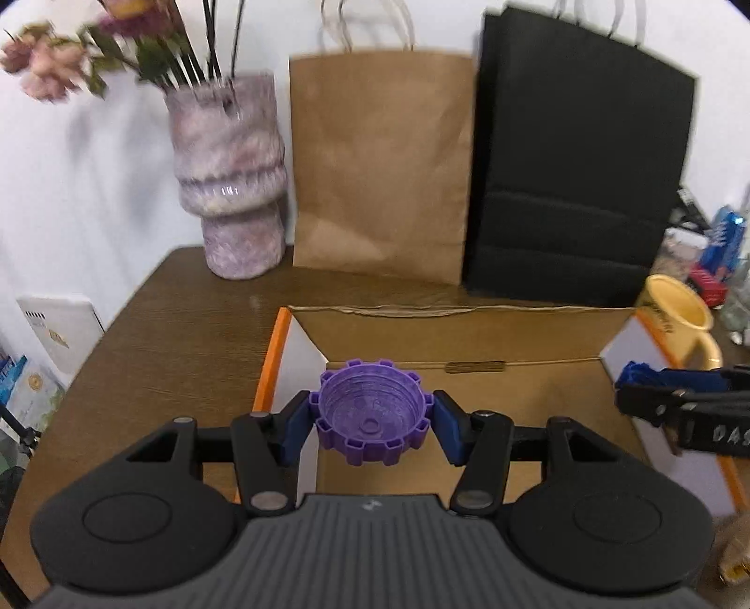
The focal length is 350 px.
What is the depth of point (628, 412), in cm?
15.6
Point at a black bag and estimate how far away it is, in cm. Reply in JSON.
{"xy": [581, 121], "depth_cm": 26.3}
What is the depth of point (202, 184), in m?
0.321
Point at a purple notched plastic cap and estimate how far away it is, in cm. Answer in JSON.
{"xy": [371, 411], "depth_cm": 14.8}
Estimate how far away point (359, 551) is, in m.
0.046
